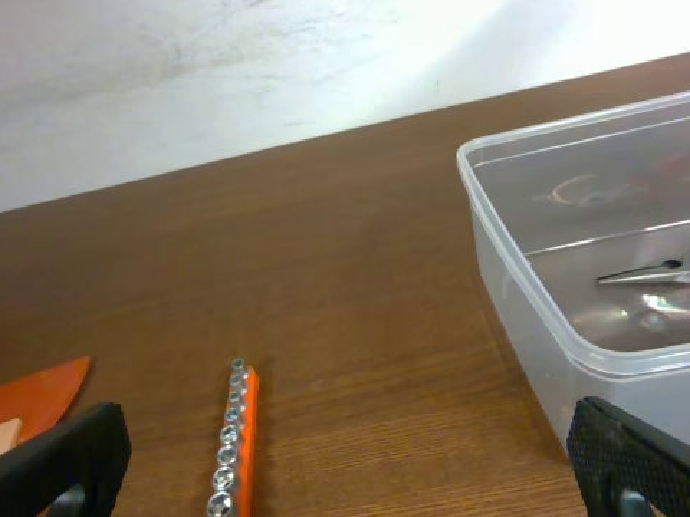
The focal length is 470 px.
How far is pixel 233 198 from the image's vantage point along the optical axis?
0.53 meters

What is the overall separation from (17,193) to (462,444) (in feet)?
2.23

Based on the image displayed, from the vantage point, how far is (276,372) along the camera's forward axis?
0.32 m

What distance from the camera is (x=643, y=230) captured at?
0.34 metres

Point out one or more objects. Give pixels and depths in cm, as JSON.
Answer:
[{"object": "socket rail", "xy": [236, 440], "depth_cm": 26.9}]

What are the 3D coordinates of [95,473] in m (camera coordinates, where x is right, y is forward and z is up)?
(-0.045, 0.084, -0.039)

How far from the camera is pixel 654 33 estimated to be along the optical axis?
22.07 inches

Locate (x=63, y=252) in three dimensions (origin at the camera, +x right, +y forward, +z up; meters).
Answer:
(-0.313, 0.523, 0.007)

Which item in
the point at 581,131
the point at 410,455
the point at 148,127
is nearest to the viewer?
the point at 410,455

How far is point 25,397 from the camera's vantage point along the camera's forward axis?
351mm

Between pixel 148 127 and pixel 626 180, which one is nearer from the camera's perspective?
pixel 626 180

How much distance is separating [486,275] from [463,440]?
11.6 cm

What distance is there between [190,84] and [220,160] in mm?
101

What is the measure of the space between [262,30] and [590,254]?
439mm

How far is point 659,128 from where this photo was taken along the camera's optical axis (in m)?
0.29

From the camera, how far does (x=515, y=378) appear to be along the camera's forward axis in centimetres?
27.5

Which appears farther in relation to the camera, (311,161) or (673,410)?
(311,161)

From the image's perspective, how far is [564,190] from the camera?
0.32 metres
